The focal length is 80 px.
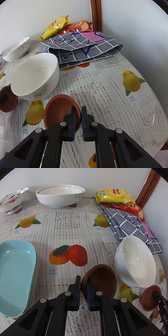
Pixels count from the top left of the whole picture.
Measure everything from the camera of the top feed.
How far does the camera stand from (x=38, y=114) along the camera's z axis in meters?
0.14

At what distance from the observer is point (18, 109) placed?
147 mm

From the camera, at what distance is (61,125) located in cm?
7.0

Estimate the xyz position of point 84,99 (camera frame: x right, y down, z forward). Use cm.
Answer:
(0.2, 3.0, 15.8)

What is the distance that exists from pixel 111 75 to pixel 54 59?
0.14 metres

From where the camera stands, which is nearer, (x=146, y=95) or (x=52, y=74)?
(x=52, y=74)

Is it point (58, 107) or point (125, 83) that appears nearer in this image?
point (58, 107)

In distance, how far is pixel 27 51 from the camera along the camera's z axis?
333mm

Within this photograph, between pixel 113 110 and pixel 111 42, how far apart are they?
0.19m

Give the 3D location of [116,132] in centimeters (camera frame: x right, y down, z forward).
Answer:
(3.2, 4.6, 6.1)

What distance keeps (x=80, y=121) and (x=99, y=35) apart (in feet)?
0.95

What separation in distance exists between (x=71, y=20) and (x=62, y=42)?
1.046 feet

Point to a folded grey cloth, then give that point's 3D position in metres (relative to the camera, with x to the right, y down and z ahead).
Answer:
(85, 48), at (0.005, -0.114, 0.234)

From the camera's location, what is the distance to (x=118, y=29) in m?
0.33

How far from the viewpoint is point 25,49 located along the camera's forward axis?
292 mm

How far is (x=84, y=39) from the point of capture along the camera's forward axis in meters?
0.25

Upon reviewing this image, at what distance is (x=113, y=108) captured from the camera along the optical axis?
0.14 meters

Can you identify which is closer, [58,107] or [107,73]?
[58,107]
